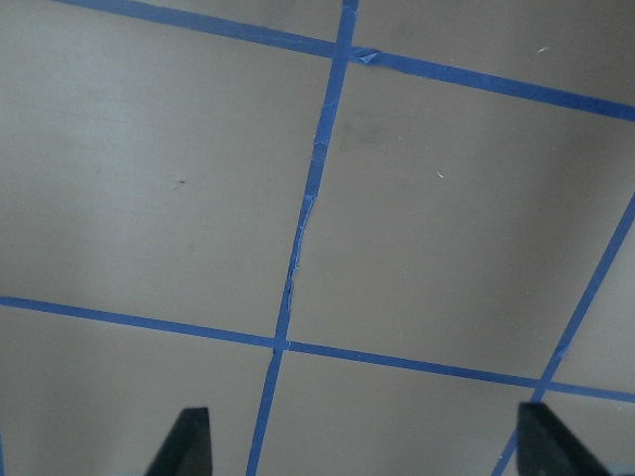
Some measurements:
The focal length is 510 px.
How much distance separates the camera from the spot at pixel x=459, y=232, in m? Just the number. 0.379
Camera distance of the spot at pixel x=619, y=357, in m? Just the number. 0.431
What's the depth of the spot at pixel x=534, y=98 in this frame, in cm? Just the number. 33.5
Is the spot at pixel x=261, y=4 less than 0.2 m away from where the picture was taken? No.
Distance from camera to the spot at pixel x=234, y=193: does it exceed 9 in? Yes.
